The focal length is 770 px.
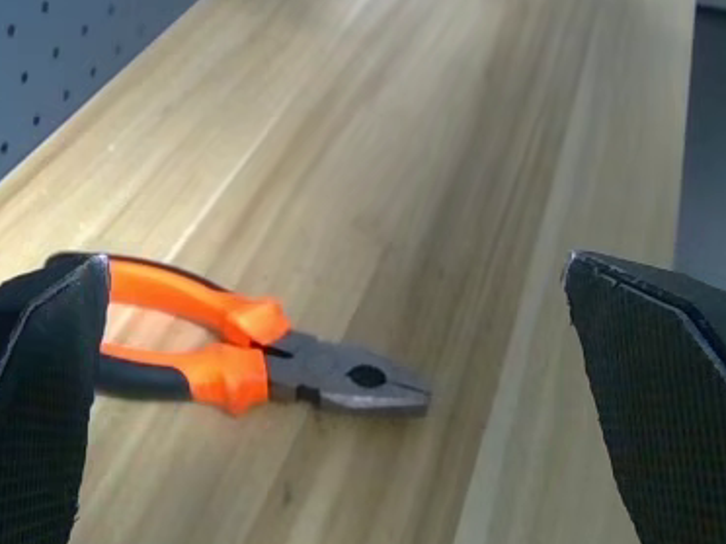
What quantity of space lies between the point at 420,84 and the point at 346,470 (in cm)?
24.0

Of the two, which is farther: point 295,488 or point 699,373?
point 295,488

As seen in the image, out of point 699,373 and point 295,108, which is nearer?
point 699,373

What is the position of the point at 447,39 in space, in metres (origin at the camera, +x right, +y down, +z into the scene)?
(0.050, -0.139, 0.457)

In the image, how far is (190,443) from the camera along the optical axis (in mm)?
255

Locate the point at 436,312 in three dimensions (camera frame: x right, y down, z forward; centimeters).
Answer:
(2.7, 1.5, 30.1)

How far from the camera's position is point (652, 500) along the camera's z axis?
0.088 m

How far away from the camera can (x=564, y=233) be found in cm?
33.8

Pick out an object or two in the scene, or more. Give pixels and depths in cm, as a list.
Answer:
- pliers (229, 359): 26.0 cm

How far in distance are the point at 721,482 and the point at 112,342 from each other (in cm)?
24.2

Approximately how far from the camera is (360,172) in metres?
0.362

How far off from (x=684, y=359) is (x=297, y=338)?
198 mm

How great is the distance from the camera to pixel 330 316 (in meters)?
0.298

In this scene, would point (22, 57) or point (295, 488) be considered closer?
point (295, 488)

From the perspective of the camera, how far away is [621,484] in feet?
0.314

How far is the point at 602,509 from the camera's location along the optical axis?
24.5cm

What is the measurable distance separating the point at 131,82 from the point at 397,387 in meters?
0.248

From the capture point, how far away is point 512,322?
0.299m
